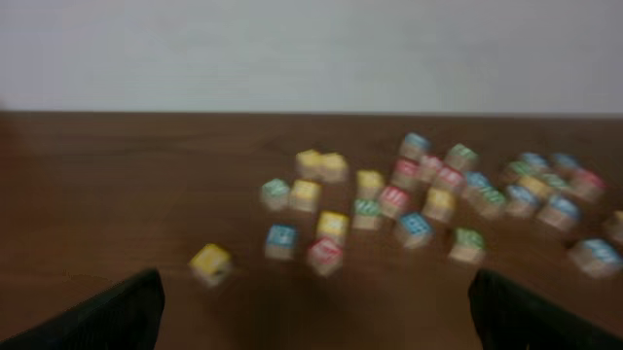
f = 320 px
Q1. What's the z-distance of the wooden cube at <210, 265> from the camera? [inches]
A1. About 14.1 inches from the camera.

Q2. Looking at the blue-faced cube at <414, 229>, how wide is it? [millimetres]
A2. Best guess: 44 millimetres.

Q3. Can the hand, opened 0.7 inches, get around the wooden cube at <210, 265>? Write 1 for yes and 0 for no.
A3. 0

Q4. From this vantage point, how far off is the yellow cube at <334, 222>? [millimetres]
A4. The depth is 412 millimetres.

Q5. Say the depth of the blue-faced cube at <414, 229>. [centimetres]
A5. Approximately 41.0 centimetres.

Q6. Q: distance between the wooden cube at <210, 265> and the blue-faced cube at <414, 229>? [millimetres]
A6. I'd say 255 millimetres.

